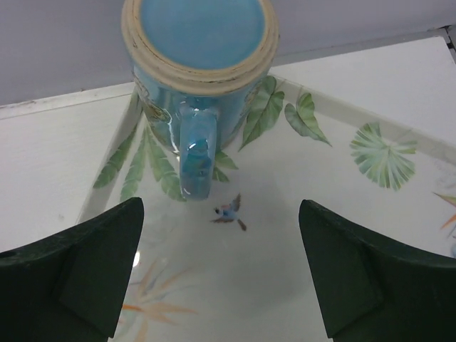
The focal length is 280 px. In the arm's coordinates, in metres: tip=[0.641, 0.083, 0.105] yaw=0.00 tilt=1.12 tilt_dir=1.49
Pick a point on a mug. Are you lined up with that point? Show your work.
Mug: pixel (200, 64)
Spot straight below the gripper: (206, 217)
Offset right in the image ≈ -0.015 m
Offset up in the image ≈ 0.062 m
Image right, in the arm's axes = (cos(yaw), sin(yaw)) = (cos(0.00), sin(0.00)) = (1.000, 0.000)
Image up, in the arm's axes = (-sin(yaw), cos(yaw)) = (0.000, 1.000)
Move = offset right × image right + offset up × image up = -0.015 × (1.000, 0.000) + 0.062 × (0.000, 1.000) = (-0.015, 0.062) m
New position = tip + move = (0.641, 0.083) + (-0.015, 0.062) = (0.626, 0.145) m
Length of the move = √((-0.015)² + 0.062²) = 0.064 m
Lined up (within 0.02 m)? 0.064 ≥ 0.02, so no
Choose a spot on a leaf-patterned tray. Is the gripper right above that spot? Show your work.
Leaf-patterned tray: pixel (278, 235)
Spot straight below the gripper: (206, 217)
Offset right in the image ≈ 0.061 m
Offset up in the image ≈ -0.015 m
Image right, in the arm's axes = (cos(yaw), sin(yaw)) = (cos(0.00), sin(0.00)) = (1.000, 0.000)
Image up, in the arm's axes = (-sin(yaw), cos(yaw)) = (0.000, 1.000)
Move = offset right × image right + offset up × image up = 0.061 × (1.000, 0.000) + (-0.015) × (0.000, 1.000) = (0.061, -0.015) m
New position = tip + move = (0.641, 0.083) + (0.061, -0.015) = (0.702, 0.068) m
Length of the move = √(0.061² + (-0.015)²) = 0.063 m
Lined up (within 0.02 m)? 0.063 ≥ 0.02, so no
